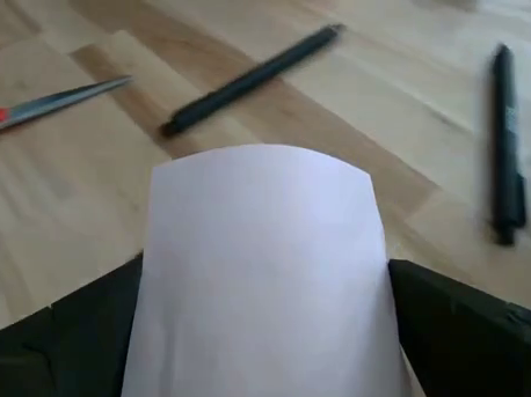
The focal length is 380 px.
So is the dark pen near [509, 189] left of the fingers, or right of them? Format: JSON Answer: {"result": "right"}
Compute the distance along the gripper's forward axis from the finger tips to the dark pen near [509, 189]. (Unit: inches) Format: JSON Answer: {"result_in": 2.7}
